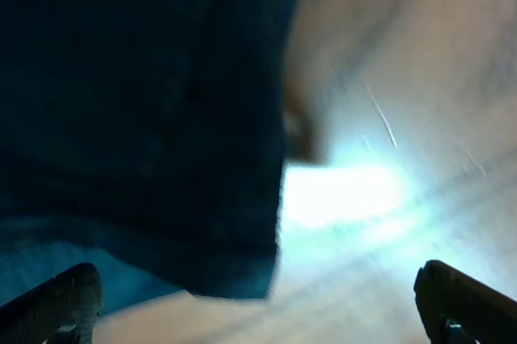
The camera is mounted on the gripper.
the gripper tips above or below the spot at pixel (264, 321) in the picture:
Above.
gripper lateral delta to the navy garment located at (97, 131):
Left: 48 millimeters.
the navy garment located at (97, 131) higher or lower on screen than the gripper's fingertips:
Higher.
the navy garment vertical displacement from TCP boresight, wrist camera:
Up: 32 millimeters.
